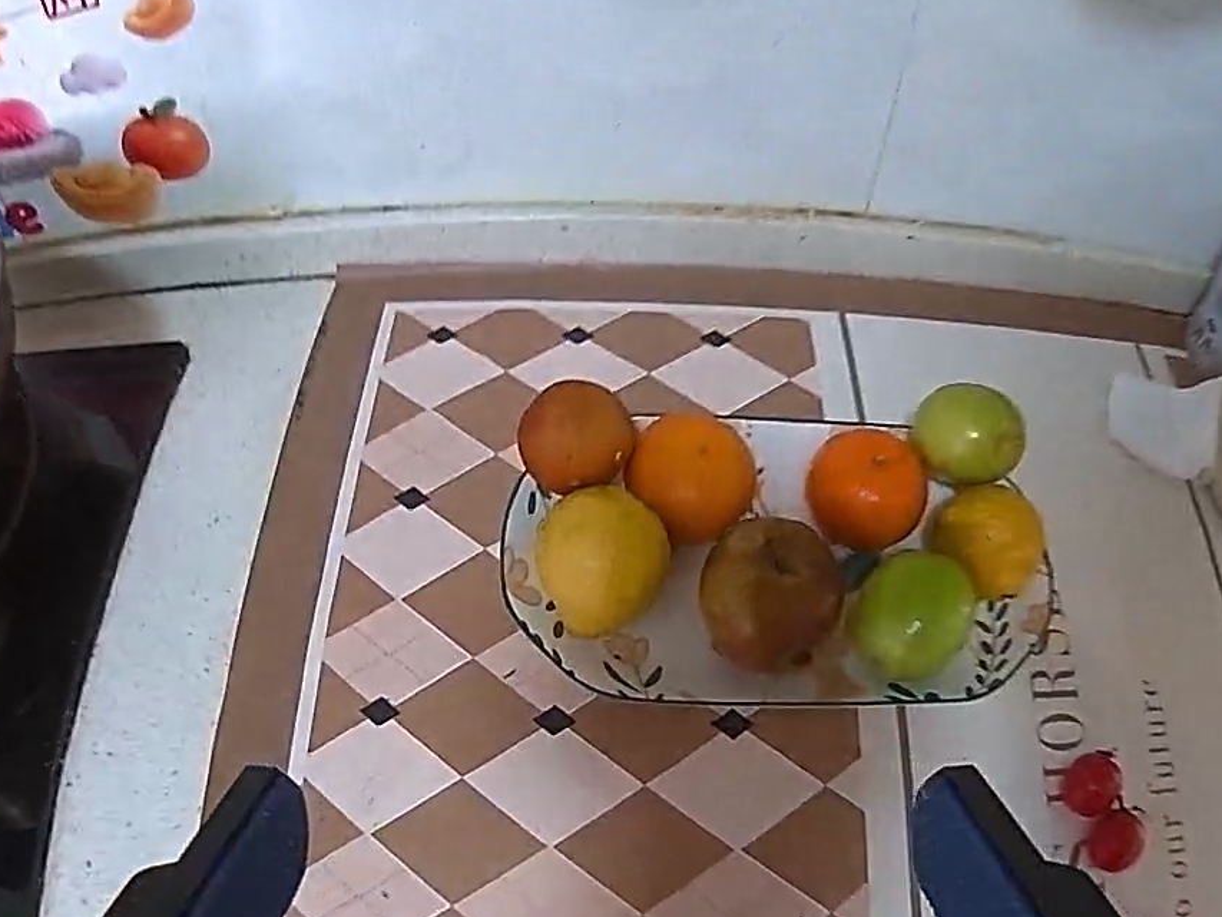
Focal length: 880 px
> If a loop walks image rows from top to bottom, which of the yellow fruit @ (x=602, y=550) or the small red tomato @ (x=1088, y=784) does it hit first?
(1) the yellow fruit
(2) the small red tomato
(1)
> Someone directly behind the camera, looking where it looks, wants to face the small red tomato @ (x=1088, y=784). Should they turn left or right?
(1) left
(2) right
(2)
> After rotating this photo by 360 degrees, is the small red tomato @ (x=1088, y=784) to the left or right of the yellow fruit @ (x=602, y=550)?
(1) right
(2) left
(1)
